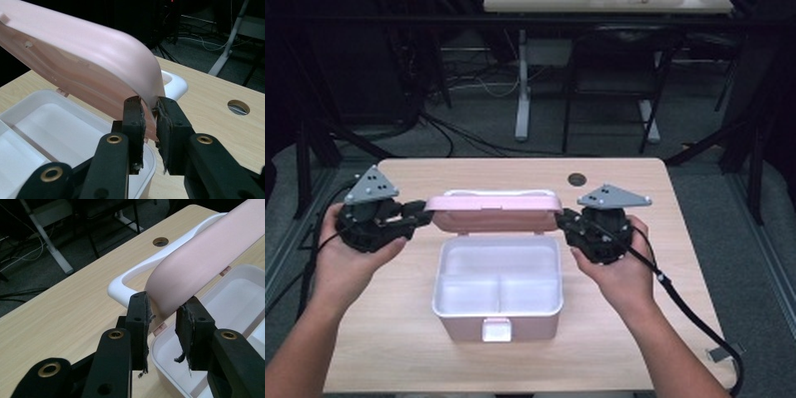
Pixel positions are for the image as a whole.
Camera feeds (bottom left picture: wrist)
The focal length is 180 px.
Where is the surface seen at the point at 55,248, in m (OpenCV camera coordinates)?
(-0.699, -0.460, 1.708)

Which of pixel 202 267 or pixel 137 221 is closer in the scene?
pixel 202 267

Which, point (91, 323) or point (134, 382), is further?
point (91, 323)

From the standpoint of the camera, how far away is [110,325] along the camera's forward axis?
1.319 feet

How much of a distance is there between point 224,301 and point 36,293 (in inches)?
58.28

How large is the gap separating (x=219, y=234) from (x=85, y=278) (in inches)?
17.88

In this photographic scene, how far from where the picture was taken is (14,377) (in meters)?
0.37

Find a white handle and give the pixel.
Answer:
(118, 288)

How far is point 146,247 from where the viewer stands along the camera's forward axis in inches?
21.69

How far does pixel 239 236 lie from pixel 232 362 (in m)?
0.08

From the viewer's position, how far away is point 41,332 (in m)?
0.43

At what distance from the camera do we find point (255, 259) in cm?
44.6

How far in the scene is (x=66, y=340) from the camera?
15.74 inches

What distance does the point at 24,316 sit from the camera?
46.5 cm

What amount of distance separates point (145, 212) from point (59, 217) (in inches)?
35.03

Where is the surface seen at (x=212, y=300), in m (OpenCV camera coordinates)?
(0.127, 0.003, 0.276)

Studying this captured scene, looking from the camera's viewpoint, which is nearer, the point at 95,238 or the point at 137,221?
the point at 137,221

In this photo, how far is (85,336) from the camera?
0.40m
